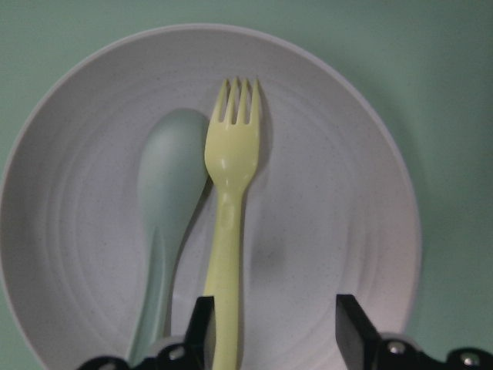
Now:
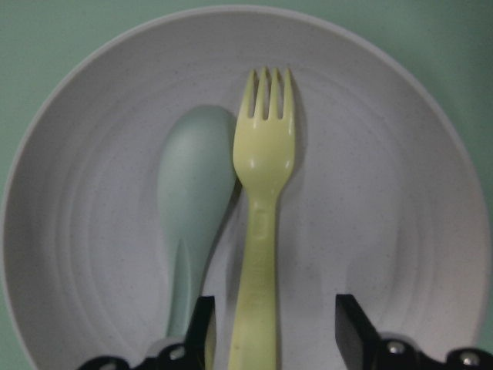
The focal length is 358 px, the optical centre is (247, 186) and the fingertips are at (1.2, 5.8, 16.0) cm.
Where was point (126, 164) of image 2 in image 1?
[111, 158]
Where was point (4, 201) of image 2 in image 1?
[1, 189]
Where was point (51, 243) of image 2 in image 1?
[43, 226]
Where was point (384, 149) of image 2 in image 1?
[338, 154]
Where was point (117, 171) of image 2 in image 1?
[103, 164]
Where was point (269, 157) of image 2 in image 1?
[237, 157]
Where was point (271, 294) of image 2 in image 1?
[235, 278]
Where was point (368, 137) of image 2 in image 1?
[325, 143]
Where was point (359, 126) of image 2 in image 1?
[317, 133]
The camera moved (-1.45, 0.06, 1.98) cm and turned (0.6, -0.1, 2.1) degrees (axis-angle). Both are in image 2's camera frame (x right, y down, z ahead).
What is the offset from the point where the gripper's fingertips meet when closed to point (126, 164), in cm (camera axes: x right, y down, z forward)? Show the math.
Same point in image 1: (111, 158)
Lens distortion: small
Without the rotation = (111, 158) rotated by (-0.6, 0.1, -2.1) degrees = (111, 167)
Parallax in x = 111 − 126 = -15 px
Pixels from centre = 111 − 247 = -136 px
Depth = (focal length × move right − pixels from centre × move ahead) ÷ parallax = (358 × (-1.45) − (-136) × 1.98) ÷ (-15) = (-519.1 − (-269.28)) ÷ (-15) = -249.82 ÷ (-15) = 16.7 cm
Right of the camera = (x − centre x) × depth ÷ focal length = (126 − 247) × 16.7 ÷ 358 = -5.6 cm
Down from the camera = (y − centre y) × depth ÷ focal length = (164 − 186) × 16.7 ÷ 358 = -1.0 cm
Offset = (right, down, depth) − fingertips = (-5.6, -1.0, 16.7) − (1.2, 5.8, 16.0) = (-6.8, -6.8, 0.7) cm
Between the fingers? no
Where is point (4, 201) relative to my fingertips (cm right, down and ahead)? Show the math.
Same point in image 1: (1, 189)
Lens distortion: small
Without the rotation = (1, 189) rotated by (-0.6, 0.1, -2.1) degrees = (2, 202)
Parallax in x = 2 − 4 = -2 px, too small to triangulate
Depth ≈ 15.1 cm
Right of the camera = (x − centre x) × depth ÷ focal length = (4 − 247) × 15.1 ÷ 358 = -10.2 cm
Down from the camera = (y − centre y) × depth ÷ focal length = (201 − 186) × 15.1 ÷ 358 = 0.6 cm
Offset = (right, down, depth) − fingertips = (-10.2, 0.6, 15.1) − (1.2, 5.8, 16.0) = (-11.4, -5.2, -0.9) cm
Between the fingers? no
